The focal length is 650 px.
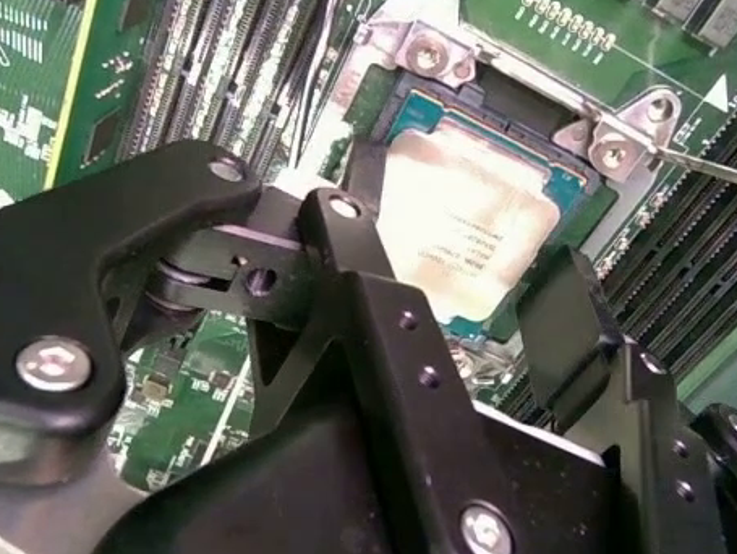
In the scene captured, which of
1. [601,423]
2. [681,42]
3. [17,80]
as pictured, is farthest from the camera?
[17,80]

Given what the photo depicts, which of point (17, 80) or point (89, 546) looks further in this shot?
point (17, 80)

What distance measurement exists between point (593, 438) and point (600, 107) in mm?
73

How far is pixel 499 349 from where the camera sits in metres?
0.176

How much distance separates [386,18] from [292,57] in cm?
2.2

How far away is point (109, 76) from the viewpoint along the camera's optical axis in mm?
126

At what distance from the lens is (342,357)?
86mm

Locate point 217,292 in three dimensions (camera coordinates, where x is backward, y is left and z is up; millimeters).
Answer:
(-104, 24, -2)

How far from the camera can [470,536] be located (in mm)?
61

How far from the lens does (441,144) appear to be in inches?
5.48

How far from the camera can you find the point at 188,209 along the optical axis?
3.66 inches

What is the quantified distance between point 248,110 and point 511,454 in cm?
9.8

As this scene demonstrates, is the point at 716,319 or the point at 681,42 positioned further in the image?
the point at 716,319

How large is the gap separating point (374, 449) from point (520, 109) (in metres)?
0.094

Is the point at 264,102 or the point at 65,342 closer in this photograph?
the point at 65,342

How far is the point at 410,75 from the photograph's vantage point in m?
0.136

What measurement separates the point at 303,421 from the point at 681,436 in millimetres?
58

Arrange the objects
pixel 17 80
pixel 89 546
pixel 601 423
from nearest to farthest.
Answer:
pixel 89 546, pixel 601 423, pixel 17 80

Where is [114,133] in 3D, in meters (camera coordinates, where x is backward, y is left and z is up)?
(-0.142, 0.055, 0.031)

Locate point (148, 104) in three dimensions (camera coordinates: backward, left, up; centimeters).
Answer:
(-14.5, 4.9, 3.8)

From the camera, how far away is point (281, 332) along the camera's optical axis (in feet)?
0.369

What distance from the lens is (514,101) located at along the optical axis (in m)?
0.138

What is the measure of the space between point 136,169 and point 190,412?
0.125 meters
